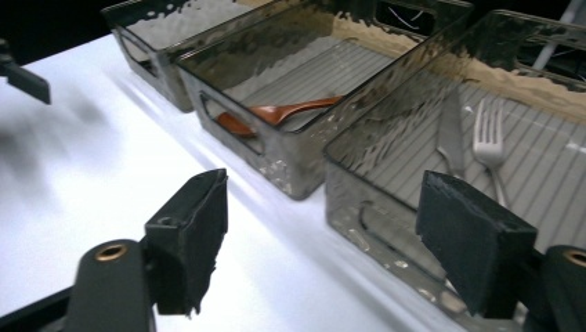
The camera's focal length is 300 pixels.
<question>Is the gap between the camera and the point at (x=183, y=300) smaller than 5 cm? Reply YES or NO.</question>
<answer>NO</answer>
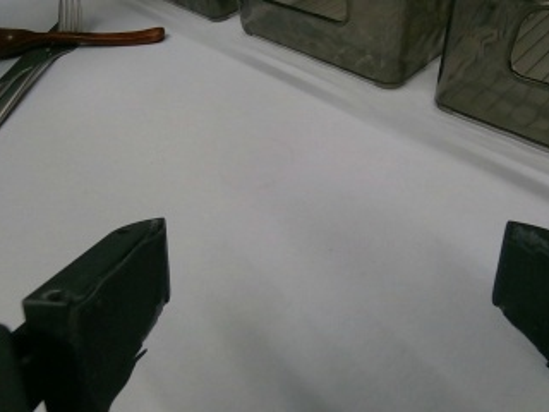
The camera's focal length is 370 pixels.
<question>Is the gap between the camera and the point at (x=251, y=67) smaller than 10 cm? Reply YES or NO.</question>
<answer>NO</answer>
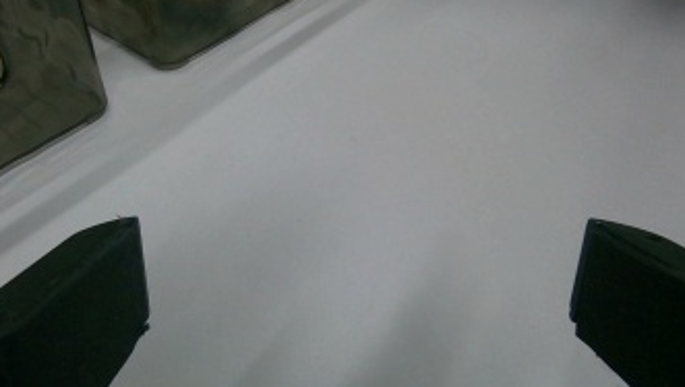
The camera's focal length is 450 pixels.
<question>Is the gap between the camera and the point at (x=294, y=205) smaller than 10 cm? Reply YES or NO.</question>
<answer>NO</answer>
